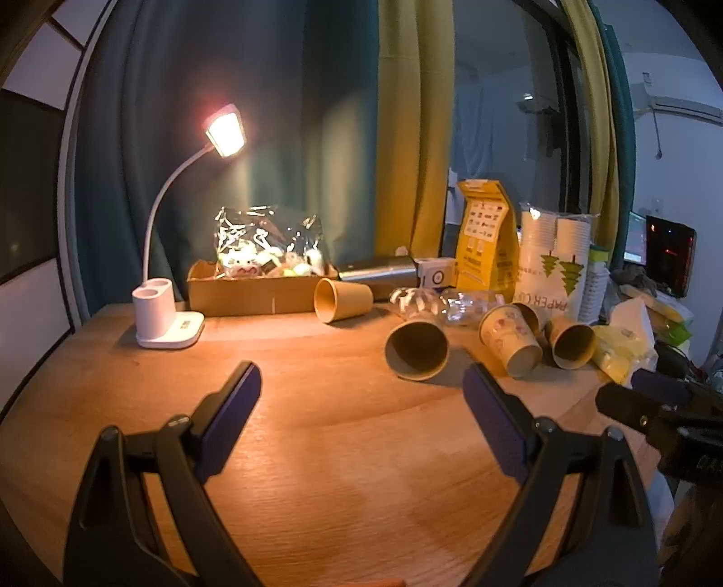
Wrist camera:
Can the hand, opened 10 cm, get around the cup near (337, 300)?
Yes.

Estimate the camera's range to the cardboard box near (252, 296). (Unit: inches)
16.7 in.

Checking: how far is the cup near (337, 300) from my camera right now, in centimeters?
41.1 cm.

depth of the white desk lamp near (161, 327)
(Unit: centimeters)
30.6 cm.

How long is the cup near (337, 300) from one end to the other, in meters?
0.097 m.

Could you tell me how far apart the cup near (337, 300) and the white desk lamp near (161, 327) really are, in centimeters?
26.0 cm.

